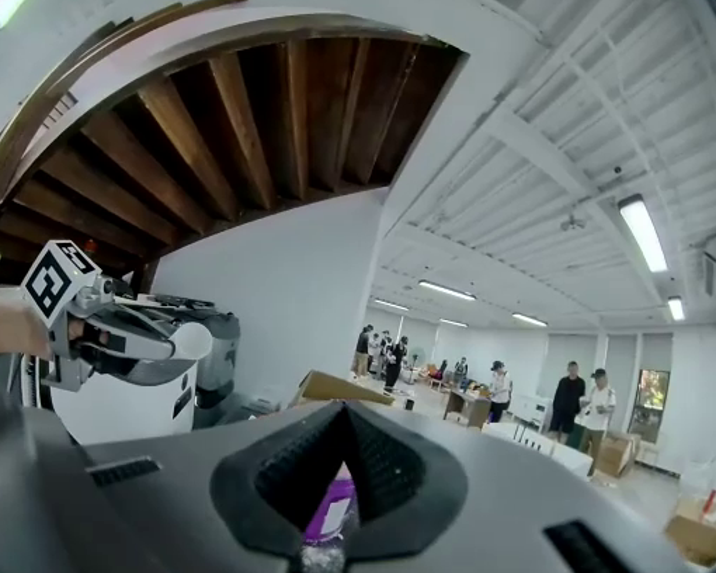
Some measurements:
Relative to the camera, the point at (221, 329) sits at a depth of 3.4 feet.
Relative to the camera, the point at (452, 412) sits at a depth of 13.7 feet.
Relative to the camera, the point at (282, 214) sits at a depth of 5.3 feet.
Relative to the camera, the point at (427, 162) sits at a depth of 4.3 feet.
